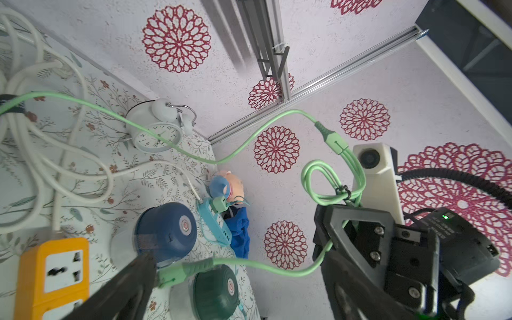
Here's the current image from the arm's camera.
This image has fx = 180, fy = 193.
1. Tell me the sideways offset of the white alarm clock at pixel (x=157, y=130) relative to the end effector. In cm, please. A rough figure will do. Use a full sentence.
To line the gripper up with the white alarm clock at pixel (x=157, y=130), it needs to move 17 cm left.
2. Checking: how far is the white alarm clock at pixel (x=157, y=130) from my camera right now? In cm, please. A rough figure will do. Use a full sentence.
The picture puts the white alarm clock at pixel (x=157, y=130) at a depth of 36 cm.
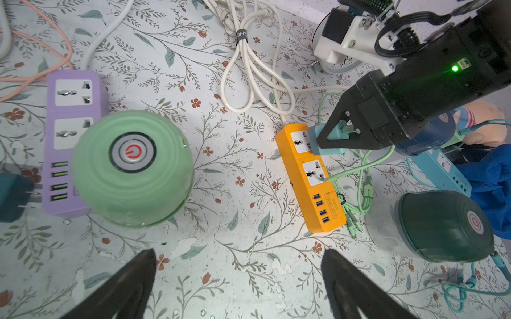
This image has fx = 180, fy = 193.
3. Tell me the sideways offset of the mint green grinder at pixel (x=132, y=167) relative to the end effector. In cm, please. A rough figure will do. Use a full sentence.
To line the gripper up with the mint green grinder at pixel (x=132, y=167), it needs to move 7 cm left.
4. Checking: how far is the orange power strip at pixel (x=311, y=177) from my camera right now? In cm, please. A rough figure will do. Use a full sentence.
The picture puts the orange power strip at pixel (x=311, y=177) at a depth of 27 cm.
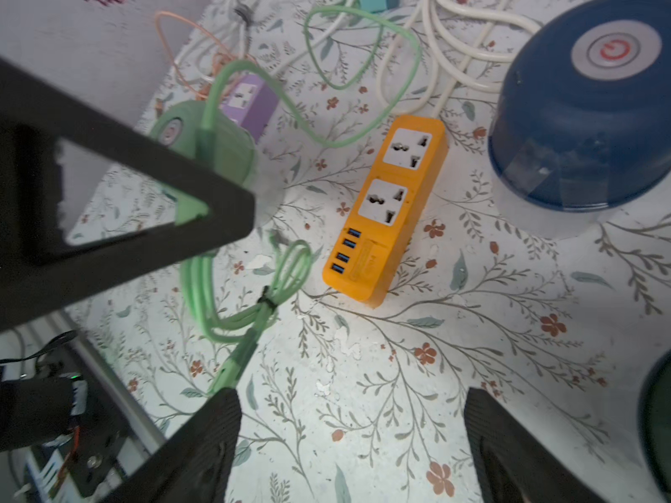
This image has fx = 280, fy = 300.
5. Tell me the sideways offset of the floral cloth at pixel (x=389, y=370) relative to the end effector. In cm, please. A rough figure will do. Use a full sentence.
To line the gripper up with the floral cloth at pixel (x=389, y=370), it needs to move 3 cm right.
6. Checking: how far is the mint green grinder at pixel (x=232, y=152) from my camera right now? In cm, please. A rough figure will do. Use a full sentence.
The picture puts the mint green grinder at pixel (x=232, y=152) at a depth of 25 cm.
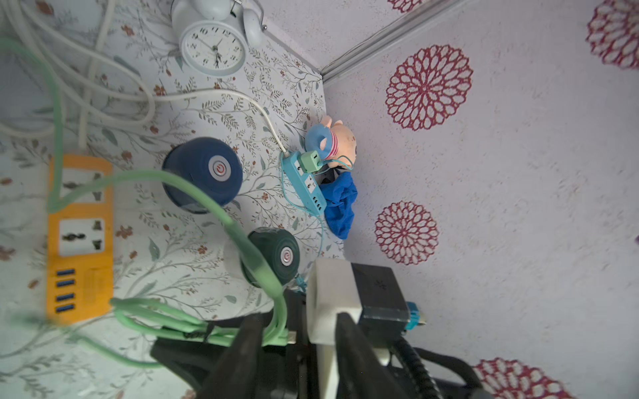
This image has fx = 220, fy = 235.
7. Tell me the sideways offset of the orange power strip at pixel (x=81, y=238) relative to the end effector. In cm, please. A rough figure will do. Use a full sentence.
To line the gripper up with the orange power strip at pixel (x=81, y=238), it needs to move 23 cm left.
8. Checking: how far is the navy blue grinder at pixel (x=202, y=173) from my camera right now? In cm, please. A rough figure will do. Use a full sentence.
The picture puts the navy blue grinder at pixel (x=202, y=173) at a depth of 25 cm.
